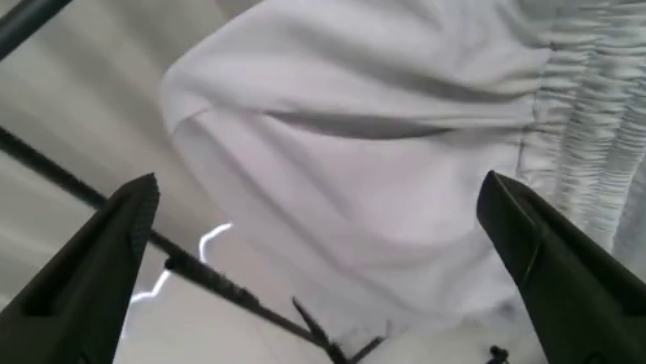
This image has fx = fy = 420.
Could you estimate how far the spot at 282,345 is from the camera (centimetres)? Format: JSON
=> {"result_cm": 128.1}
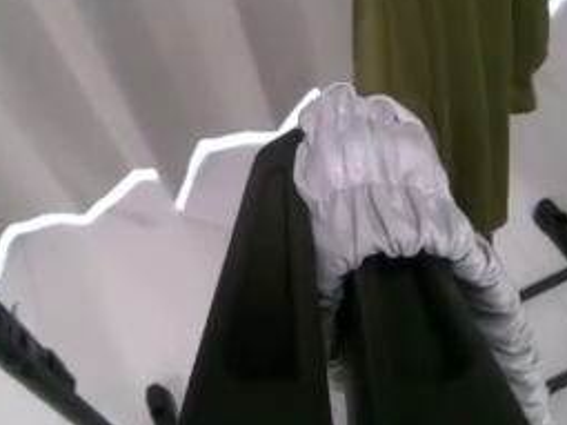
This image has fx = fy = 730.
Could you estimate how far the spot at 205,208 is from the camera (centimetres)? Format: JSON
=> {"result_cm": 139.0}
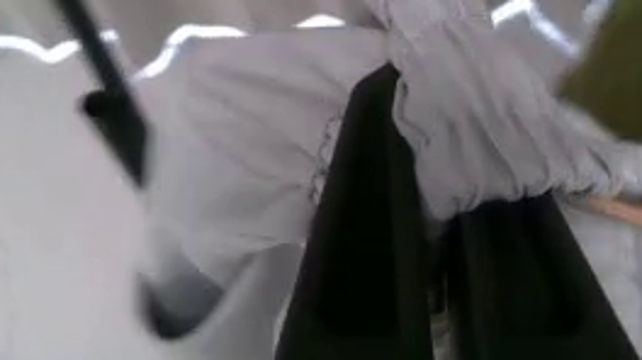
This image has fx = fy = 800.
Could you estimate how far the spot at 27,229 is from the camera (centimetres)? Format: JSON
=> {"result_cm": 141.3}
